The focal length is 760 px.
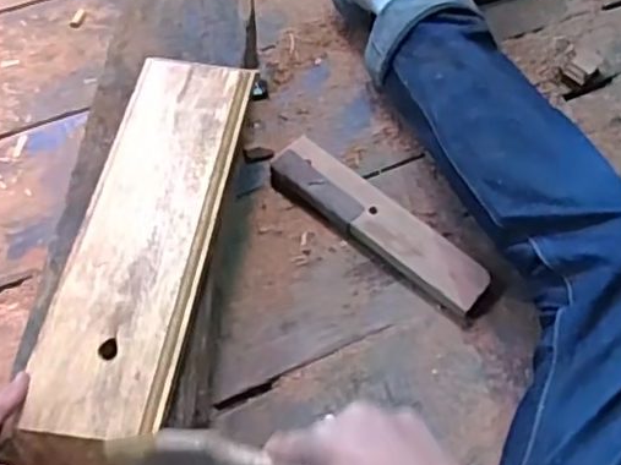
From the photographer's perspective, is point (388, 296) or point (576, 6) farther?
point (576, 6)

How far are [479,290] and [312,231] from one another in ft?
0.57

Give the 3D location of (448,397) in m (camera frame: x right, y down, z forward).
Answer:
(0.124, 0.143, 0.686)

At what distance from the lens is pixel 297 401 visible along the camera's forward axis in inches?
26.70

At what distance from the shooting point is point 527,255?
0.61 m

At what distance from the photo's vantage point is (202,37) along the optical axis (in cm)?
77.2

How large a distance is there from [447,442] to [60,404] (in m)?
0.31

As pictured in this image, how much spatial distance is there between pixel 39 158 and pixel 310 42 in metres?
0.33

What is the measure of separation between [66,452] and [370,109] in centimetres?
46.5

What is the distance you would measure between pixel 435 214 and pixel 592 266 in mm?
233

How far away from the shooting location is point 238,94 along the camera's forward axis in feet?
2.31

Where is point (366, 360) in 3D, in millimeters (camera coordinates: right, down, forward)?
(52, 112, 695)

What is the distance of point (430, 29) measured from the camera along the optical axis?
738 mm

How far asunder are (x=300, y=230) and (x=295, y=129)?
0.12m

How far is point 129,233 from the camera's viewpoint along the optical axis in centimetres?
62.9

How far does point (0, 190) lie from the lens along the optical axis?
784 mm

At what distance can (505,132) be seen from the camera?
26.14 inches

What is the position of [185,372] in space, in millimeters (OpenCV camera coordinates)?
(-93, 104, 605)

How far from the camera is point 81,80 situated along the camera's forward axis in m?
0.86
